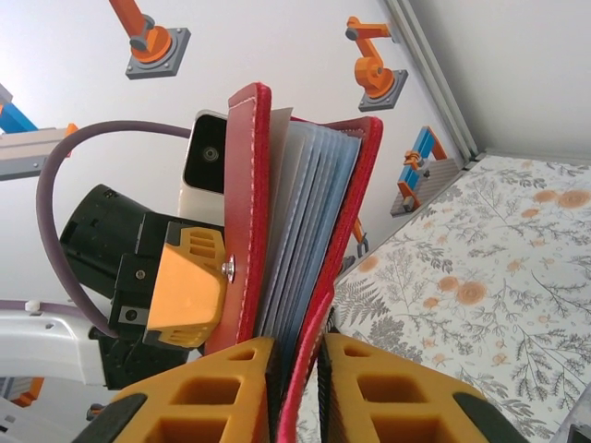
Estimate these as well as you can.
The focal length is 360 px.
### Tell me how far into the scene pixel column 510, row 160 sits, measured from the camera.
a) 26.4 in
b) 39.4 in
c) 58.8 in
a

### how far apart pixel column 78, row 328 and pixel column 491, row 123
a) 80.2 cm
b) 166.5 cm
a

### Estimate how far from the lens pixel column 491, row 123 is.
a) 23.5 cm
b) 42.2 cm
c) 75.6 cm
c

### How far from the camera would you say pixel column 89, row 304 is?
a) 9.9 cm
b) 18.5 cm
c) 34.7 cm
b

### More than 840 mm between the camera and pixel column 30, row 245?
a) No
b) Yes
a

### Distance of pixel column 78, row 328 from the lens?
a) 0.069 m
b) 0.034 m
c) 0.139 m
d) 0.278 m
d

